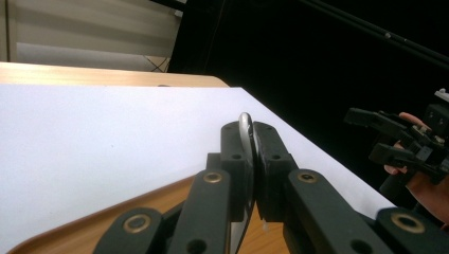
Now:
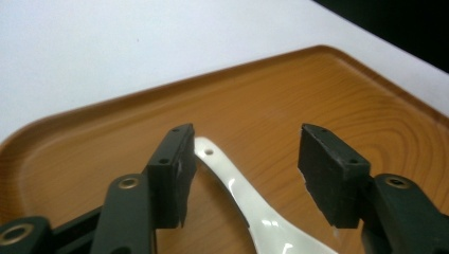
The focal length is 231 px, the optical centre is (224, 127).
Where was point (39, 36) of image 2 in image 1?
[26, 143]
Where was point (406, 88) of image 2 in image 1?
hidden
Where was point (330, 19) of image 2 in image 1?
[271, 120]
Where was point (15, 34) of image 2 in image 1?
[4, 141]
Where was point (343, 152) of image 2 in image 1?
on the gripper
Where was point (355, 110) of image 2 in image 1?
hidden
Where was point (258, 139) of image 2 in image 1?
hidden
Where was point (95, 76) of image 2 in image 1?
[73, 185]
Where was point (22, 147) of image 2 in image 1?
out of view
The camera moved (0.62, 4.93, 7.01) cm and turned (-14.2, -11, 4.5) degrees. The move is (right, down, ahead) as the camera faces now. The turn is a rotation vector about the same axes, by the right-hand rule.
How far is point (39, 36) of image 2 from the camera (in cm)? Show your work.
In image 1: (26, 143)
Lens distortion: small
With the camera's turn undone = (26, 143) rotated by (14.2, 11, -4.5) degrees = (91, 99)
Disparity in y = 99 − 36 = 63 px
Pixels from centre = 99 − 127 = -28 px
Depth = (focal length × move down − pixels from centre × move ahead) / disparity = (231 × 4.93 − (-28) × 7.01) / 63 = (1138.83 − (-196.28)) / 63 = 1335.11 / 63 = 21.2 cm
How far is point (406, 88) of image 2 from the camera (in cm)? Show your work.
In image 1: hidden, so can't triangulate
Estimated depth ≈ 32.8 cm
